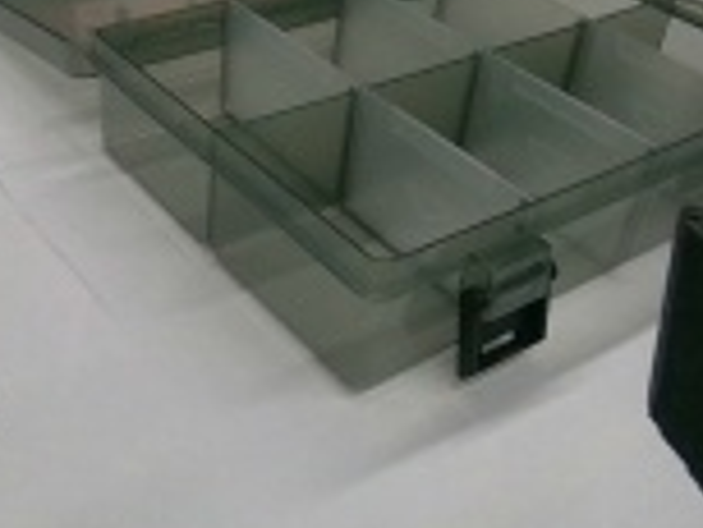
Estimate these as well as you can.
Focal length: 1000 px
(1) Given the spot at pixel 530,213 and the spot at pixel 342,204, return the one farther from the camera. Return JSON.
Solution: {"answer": "spot at pixel 342,204"}
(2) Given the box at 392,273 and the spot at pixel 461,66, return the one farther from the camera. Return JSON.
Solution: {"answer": "spot at pixel 461,66"}
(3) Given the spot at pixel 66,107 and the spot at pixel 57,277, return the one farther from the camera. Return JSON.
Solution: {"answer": "spot at pixel 66,107"}
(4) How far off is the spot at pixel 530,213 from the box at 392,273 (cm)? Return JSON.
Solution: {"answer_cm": 4.2}
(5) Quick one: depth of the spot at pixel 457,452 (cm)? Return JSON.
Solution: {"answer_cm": 23.4}
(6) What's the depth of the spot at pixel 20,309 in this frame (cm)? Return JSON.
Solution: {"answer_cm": 24.8}
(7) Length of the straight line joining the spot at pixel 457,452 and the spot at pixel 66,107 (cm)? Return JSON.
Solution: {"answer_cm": 17.9}
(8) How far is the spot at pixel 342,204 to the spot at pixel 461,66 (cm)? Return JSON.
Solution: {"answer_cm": 5.5}
